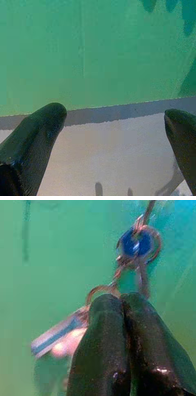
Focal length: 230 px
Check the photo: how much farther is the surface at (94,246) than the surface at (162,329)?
About 3.3 in
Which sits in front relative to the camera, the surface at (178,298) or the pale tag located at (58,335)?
The surface at (178,298)
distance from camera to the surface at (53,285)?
About 6.9 in
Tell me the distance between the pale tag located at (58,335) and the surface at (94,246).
About 3.0 in
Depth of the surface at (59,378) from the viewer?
About 7.7 in
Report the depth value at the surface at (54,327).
About 7.3 in
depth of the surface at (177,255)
About 5.4 in
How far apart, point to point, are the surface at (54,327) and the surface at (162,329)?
About 5.0 in
